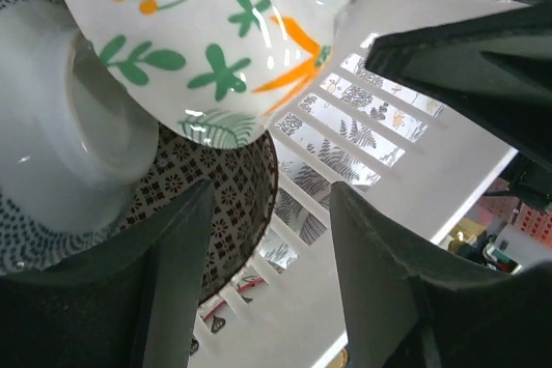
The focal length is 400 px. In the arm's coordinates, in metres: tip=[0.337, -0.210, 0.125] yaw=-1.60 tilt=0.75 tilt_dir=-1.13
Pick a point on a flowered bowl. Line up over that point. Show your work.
Flowered bowl: pixel (194, 15)
Going straight down, the gripper lands at: (235, 157)
Gap right in the image ≈ -0.020 m
Gap up in the image ≈ 0.065 m
Image right, in the arm's axes = (cos(yaw), sin(yaw)) = (cos(-1.60), sin(-1.60)) = (-0.029, -1.000)
Image up, in the arm's axes = (-sin(yaw), cos(yaw)) = (1.000, -0.029)
Move = gap right × image right + gap up × image up = -0.020 × (-0.029, -1.000) + 0.065 × (1.000, -0.029) = (0.066, 0.018) m
Goal = tip + move = (0.337, -0.210) + (0.066, 0.018) = (0.403, -0.192) m
Distance to move = √(0.066² + 0.018²) = 0.068 m
Lined up already (within 0.02 m)? 0.068 ≥ 0.02, so no
